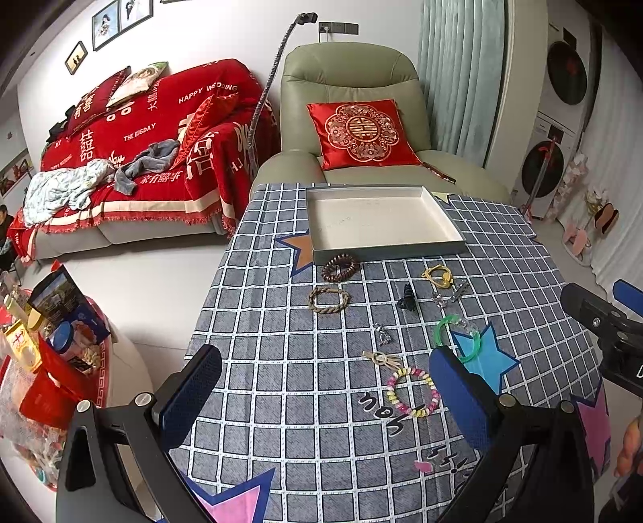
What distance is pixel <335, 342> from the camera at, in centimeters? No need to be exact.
33
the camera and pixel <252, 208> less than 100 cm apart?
yep
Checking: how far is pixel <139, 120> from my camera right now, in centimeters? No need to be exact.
107
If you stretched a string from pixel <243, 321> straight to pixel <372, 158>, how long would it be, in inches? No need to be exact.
32
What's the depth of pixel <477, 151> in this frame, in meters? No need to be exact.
0.93
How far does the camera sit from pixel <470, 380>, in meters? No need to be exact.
0.08
